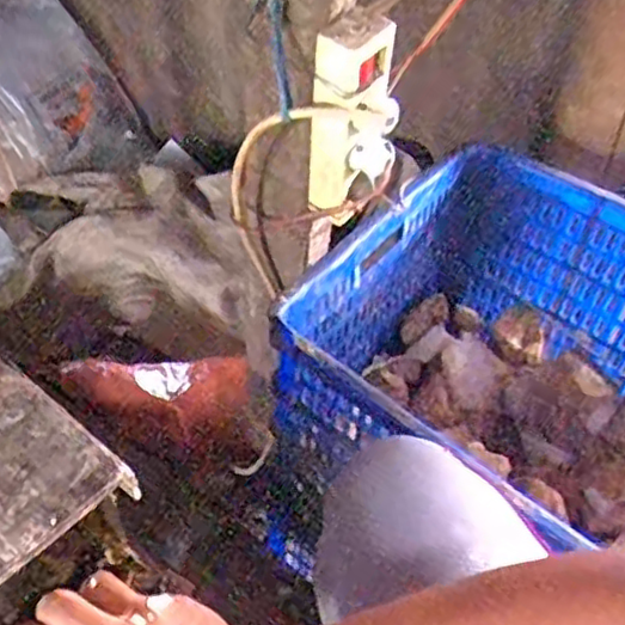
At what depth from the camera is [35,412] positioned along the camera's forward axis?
1.800ft

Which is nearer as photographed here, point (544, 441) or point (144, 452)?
point (544, 441)

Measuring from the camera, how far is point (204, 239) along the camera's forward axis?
1404mm

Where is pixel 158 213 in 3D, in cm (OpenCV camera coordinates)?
(-28.5, -18.3, 144.0)

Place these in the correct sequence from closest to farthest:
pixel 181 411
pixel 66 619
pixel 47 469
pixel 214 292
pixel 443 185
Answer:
1. pixel 66 619
2. pixel 47 469
3. pixel 443 185
4. pixel 181 411
5. pixel 214 292

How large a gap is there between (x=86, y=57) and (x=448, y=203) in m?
0.988

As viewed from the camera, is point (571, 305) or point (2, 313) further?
point (2, 313)

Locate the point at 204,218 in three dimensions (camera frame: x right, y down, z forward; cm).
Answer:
(-19.8, -17.4, 144.0)

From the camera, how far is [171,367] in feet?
3.826

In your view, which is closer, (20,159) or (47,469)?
(47,469)

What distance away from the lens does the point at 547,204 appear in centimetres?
98.5

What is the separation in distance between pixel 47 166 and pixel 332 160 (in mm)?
1168

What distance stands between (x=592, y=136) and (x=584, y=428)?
1.415 ft

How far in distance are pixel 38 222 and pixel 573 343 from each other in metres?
1.087

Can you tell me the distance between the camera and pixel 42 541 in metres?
0.483

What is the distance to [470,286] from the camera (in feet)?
3.586

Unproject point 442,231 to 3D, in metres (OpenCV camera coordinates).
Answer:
(0.167, -0.105, 1.037)

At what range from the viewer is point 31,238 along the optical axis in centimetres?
158.8

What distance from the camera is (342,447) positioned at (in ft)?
2.863

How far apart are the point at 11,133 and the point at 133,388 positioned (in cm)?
75.7

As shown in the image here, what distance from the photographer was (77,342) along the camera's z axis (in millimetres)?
1505

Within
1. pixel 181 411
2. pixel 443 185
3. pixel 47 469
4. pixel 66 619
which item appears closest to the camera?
pixel 66 619

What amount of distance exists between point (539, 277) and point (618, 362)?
5.69 inches
